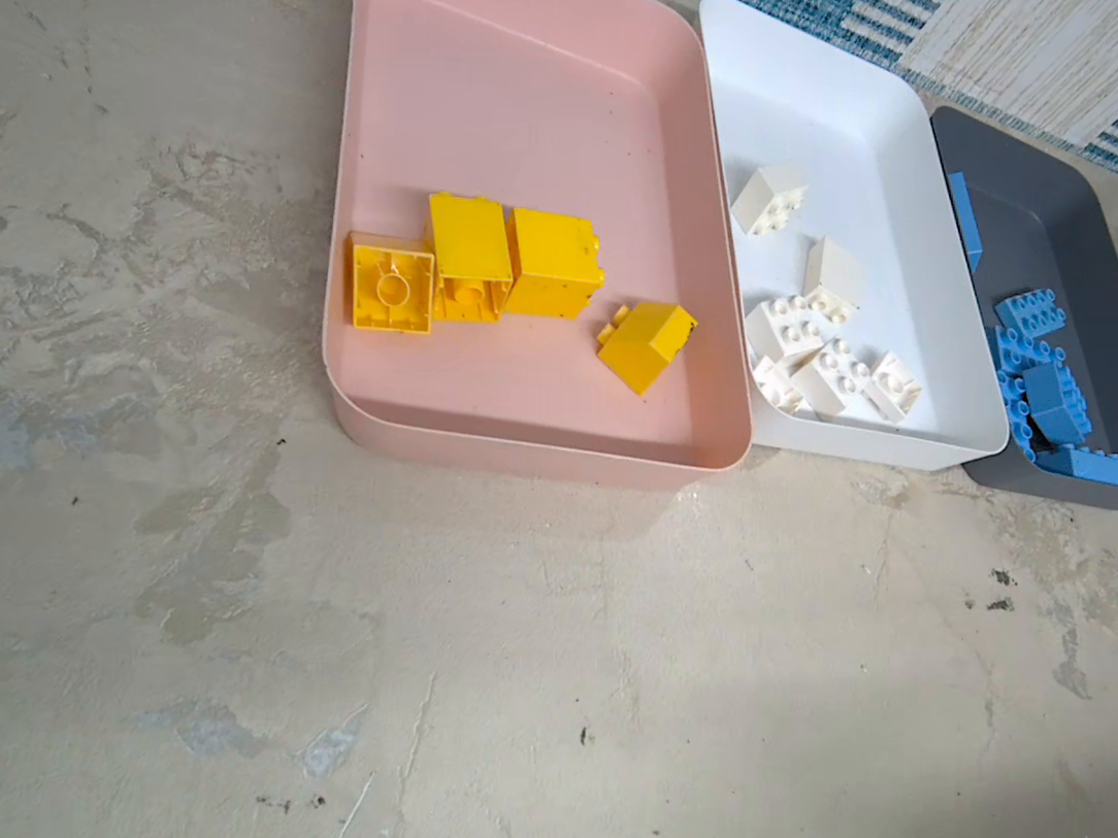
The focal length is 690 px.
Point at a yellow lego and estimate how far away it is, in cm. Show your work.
Pixel: (558, 274)
Edges: (512, 260), (601, 268)
Span in pixels = √((601 - 512)² + (268 - 260)²) = 89 px
Physical span ≈ 4.2 cm
Depth = focal length × physical span / span in pixels = 690 × 4.2 / 89 = 32.6 cm
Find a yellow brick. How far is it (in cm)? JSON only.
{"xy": [393, 270], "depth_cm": 28.7}
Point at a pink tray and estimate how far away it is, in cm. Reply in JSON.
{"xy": [530, 90], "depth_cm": 38.4}
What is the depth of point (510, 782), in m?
0.268
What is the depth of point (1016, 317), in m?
0.497
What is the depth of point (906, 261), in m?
0.479
